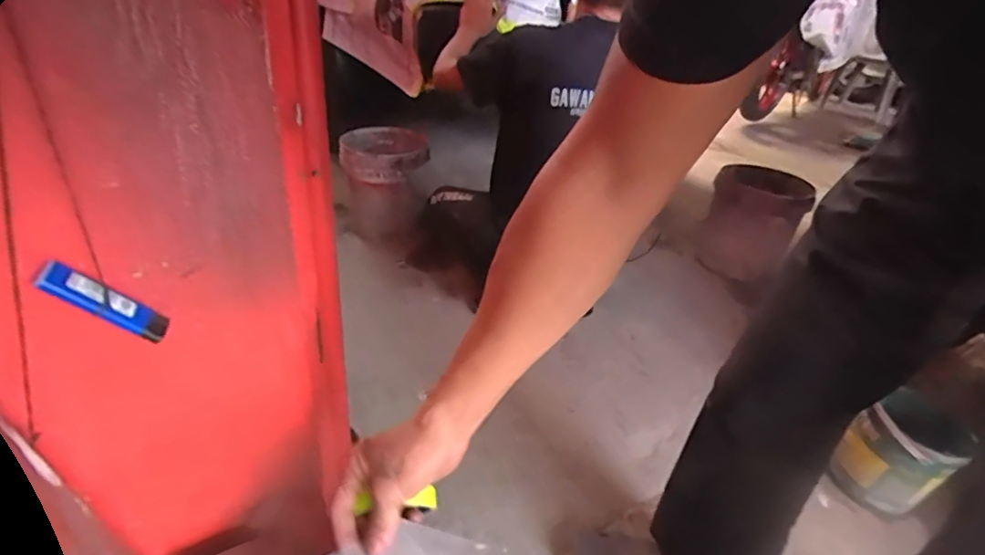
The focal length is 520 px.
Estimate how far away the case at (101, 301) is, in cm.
34.9
